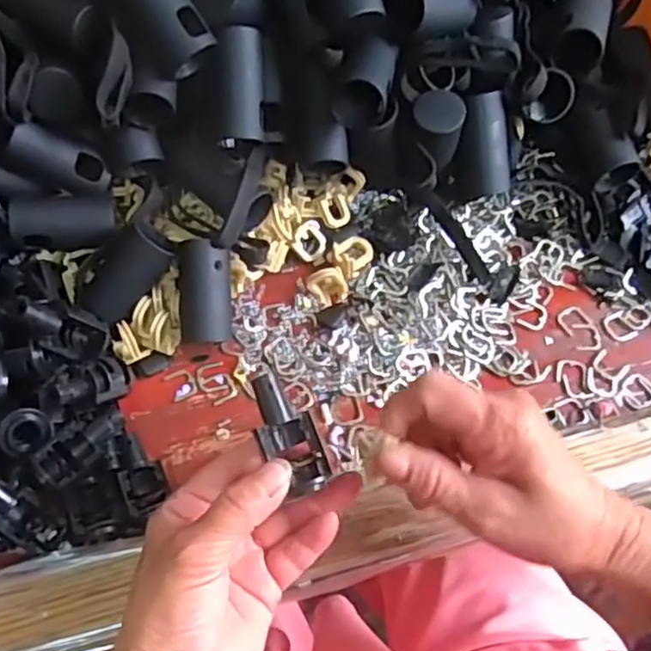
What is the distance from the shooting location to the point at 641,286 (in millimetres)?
464

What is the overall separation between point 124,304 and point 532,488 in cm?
25.7

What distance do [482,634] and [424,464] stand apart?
233 millimetres

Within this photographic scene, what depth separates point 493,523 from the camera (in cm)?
27.6

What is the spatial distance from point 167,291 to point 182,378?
57 mm

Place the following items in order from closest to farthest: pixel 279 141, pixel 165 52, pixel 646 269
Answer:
pixel 165 52 → pixel 279 141 → pixel 646 269

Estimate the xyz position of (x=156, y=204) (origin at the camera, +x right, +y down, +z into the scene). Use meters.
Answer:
(-0.108, -0.076, 0.438)

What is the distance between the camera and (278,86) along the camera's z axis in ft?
1.408

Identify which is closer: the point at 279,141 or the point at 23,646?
the point at 23,646

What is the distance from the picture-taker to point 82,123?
406mm

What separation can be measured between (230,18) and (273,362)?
19.3 centimetres

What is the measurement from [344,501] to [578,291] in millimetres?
248

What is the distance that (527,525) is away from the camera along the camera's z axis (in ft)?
0.898

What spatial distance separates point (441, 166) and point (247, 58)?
138 millimetres

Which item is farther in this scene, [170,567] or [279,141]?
[279,141]

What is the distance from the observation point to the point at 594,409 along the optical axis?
1.390 feet

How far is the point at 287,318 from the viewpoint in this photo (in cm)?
44.1

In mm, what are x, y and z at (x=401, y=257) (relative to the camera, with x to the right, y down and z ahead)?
(49, -43, 458)

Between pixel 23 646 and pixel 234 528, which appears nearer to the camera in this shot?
pixel 234 528

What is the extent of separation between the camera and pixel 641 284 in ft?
1.524

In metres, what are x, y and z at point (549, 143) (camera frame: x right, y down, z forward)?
(0.150, -0.121, 0.488)

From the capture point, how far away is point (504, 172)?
45.4 centimetres

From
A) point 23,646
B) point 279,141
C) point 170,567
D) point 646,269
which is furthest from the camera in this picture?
point 646,269
